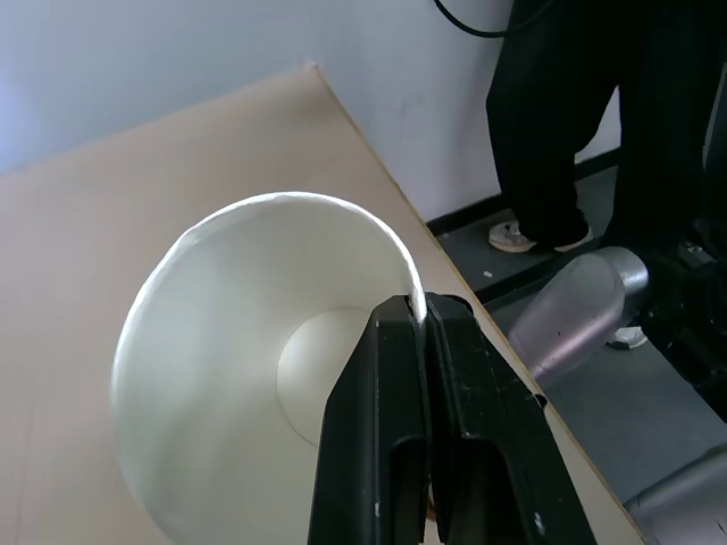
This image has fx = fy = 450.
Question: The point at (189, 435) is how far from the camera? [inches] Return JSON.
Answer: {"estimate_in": 4.4}

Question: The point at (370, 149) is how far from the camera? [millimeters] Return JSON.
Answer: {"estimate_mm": 483}

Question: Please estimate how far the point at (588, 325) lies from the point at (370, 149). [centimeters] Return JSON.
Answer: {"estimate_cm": 28.9}

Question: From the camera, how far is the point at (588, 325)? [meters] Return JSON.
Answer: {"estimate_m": 0.445}

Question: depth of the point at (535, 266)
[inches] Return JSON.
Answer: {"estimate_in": 44.5}

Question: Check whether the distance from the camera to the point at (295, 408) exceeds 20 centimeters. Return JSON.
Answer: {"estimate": false}

